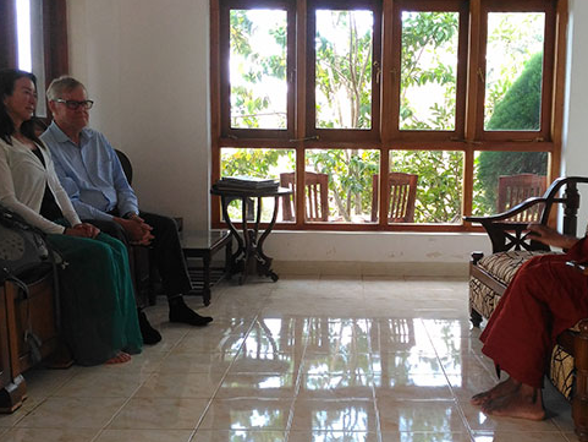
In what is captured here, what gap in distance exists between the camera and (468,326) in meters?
3.91

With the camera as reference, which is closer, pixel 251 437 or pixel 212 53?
pixel 251 437

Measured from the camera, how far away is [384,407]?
8.73 ft

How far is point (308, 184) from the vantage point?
5.74m

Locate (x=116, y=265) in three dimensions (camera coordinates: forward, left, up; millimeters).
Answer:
(3274, 843, -210)

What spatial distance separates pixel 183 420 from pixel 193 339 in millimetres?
1127

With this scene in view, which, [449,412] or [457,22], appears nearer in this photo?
[449,412]

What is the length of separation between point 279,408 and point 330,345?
2.96 feet

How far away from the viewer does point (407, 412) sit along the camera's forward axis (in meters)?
2.61

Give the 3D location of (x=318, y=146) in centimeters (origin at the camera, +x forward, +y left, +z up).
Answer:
(565, -21, 62)

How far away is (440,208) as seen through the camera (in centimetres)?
571

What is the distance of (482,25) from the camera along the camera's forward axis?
544 centimetres

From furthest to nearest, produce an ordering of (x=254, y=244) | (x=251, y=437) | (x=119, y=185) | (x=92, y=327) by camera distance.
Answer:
(x=254, y=244)
(x=119, y=185)
(x=92, y=327)
(x=251, y=437)

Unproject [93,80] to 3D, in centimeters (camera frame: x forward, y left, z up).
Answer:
(509, 147, 103)

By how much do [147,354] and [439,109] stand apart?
3323mm

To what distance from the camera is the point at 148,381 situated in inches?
118

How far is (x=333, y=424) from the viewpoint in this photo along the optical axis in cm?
250

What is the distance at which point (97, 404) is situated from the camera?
2725 mm

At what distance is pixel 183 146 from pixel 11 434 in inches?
132

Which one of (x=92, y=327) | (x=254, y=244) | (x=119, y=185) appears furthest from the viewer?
(x=254, y=244)

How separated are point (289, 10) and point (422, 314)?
2796mm

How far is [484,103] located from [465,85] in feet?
0.73

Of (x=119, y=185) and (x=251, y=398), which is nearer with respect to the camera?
(x=251, y=398)
